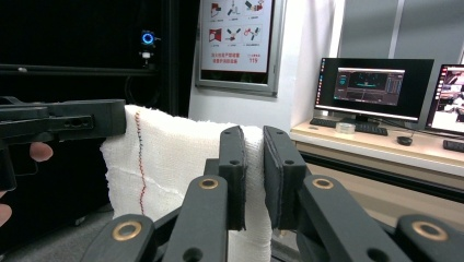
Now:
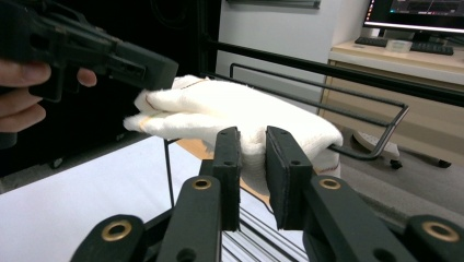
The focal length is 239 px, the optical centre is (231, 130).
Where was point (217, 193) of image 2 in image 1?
on the gripper
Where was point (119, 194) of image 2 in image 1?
out of view
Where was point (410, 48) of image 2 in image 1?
[355, 129]
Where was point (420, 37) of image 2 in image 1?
[360, 118]
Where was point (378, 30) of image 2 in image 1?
[326, 111]
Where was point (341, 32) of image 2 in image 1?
[298, 115]
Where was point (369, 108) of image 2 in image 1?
hidden
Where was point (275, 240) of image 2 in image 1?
out of view
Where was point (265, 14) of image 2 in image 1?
[231, 99]
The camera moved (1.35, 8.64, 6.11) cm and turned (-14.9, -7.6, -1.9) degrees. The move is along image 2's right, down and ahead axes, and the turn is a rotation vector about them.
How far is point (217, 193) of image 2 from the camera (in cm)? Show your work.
Same point in image 1: it moves with the camera, so can't triangulate
Depth by eye: about 6.3 cm
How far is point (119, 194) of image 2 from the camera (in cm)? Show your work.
Same point in image 1: out of view, so can't triangulate
Depth by eye: about 45.0 cm
